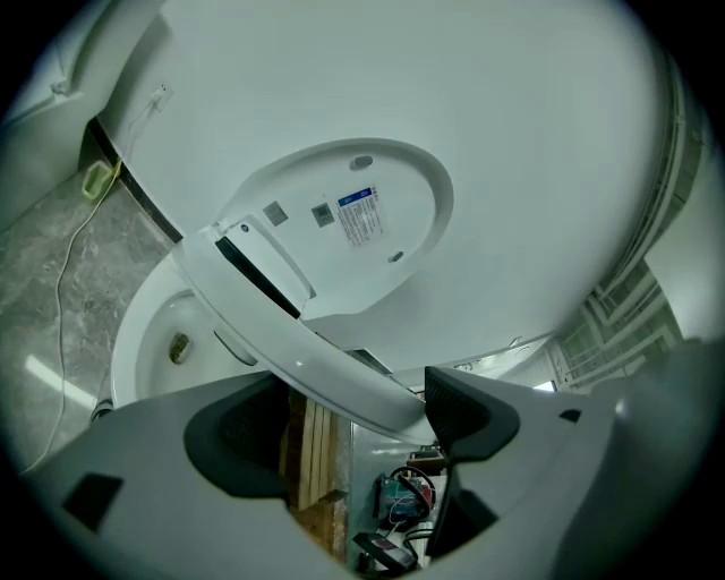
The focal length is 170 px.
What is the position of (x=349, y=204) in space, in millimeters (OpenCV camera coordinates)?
(-26, -200, 389)

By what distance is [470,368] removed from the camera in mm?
1878

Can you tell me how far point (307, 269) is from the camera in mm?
487

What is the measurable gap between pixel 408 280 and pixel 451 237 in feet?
0.822

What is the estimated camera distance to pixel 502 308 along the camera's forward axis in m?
0.900

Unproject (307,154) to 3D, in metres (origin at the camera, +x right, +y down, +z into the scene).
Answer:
(-0.105, -0.266, 0.285)

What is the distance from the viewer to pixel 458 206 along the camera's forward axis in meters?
0.458

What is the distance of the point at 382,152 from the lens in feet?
1.038

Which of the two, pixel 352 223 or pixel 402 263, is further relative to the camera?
pixel 402 263

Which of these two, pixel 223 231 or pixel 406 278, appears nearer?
pixel 223 231

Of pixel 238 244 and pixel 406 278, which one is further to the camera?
pixel 406 278

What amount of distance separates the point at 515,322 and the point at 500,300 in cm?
49.8

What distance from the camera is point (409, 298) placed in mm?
811

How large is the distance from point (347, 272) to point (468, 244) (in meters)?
0.457

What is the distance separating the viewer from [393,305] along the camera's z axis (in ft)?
2.803

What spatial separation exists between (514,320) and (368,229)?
1.343 metres

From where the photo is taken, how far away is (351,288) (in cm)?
53.6
